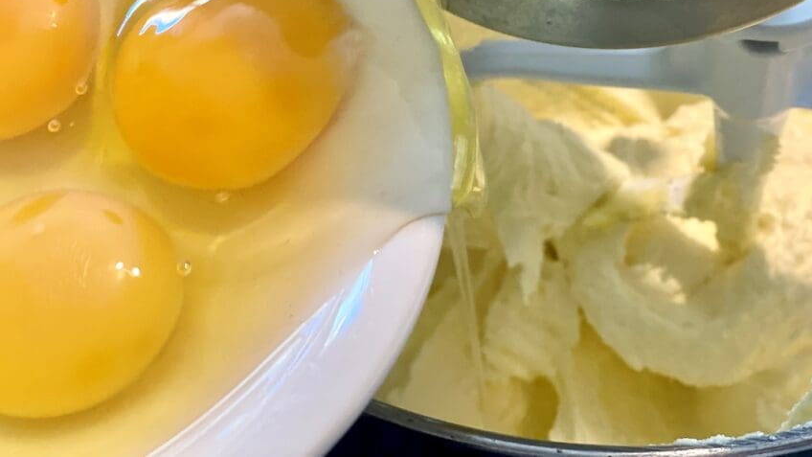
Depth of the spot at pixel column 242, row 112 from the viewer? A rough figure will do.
The camera is 27 centimetres from the spot at pixel column 242, row 112.
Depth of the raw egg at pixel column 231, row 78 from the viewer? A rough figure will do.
The camera is 27 centimetres from the raw egg at pixel column 231, row 78.
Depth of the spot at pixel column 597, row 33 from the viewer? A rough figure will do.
The camera is 27 centimetres from the spot at pixel column 597, row 33.
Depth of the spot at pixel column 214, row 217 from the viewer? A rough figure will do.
The camera is 27 centimetres from the spot at pixel column 214, row 217.
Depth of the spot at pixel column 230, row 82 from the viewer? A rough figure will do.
The camera is 27 centimetres from the spot at pixel column 230, row 82.
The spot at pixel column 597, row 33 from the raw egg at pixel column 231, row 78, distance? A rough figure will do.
It's about 6 centimetres.
